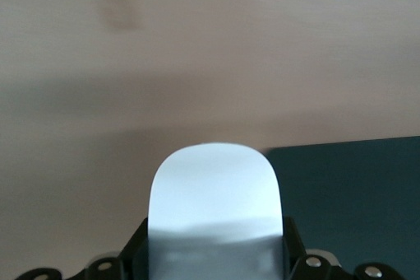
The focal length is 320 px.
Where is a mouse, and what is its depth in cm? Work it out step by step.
Position in the image: (215, 215)
Edge pixels: (148, 224), (282, 224)
Apparent span = 282 - 148 = 134 px
Physical span: about 5.7 cm
Distance = focal length * physical span / apparent span = 320 * 5.7 / 134 = 13.6 cm
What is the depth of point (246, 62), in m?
0.253
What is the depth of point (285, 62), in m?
0.255
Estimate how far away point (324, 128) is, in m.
0.269
